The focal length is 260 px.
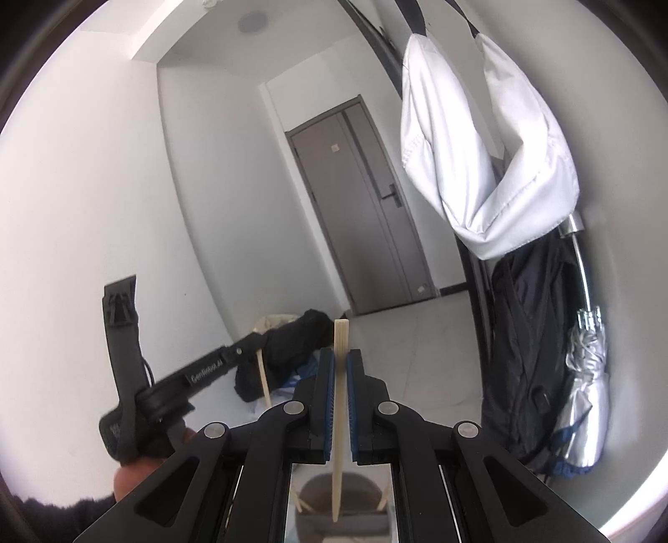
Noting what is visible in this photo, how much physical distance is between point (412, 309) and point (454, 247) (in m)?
0.673

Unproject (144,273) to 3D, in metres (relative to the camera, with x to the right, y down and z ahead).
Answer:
(-0.847, -0.069, 0.868)

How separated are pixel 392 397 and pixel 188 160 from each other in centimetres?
176.6

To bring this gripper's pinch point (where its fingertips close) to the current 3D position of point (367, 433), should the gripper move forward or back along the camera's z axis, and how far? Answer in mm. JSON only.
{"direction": "back", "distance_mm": 59}

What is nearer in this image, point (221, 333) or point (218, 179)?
point (221, 333)

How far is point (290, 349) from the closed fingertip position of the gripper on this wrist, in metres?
1.040

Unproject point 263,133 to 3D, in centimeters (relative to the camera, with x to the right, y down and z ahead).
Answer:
(-73.1, -145.4, 199.7)

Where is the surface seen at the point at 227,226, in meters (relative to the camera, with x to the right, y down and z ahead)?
(-0.696, -0.389, 1.431)

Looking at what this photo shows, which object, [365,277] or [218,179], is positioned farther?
[365,277]

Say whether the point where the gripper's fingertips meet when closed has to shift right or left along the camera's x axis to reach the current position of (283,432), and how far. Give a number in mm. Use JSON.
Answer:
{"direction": "left", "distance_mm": 18}

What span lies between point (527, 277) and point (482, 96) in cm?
25.2

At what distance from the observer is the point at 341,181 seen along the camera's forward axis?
2245mm

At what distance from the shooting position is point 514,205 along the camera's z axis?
0.611 ft

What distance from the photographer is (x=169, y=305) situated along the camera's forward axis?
959mm

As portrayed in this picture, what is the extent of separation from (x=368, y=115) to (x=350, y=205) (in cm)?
88.1

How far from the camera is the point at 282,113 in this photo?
2.162 metres

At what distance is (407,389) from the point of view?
4.034 ft

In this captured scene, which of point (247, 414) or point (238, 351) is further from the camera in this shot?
point (247, 414)

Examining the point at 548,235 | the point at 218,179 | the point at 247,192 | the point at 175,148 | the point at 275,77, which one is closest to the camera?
the point at 548,235

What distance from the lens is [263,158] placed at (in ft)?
6.317

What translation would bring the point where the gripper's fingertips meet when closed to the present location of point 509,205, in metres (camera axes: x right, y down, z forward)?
(0.152, -0.113, 0.061)

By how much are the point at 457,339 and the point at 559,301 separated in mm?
1378

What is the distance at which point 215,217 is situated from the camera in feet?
4.420

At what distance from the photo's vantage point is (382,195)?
2.163m

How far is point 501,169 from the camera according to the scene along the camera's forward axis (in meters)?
0.245

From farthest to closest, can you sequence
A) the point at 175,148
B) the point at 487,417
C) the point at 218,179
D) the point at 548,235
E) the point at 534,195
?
the point at 218,179, the point at 175,148, the point at 487,417, the point at 548,235, the point at 534,195

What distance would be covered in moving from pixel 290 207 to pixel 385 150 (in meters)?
0.982
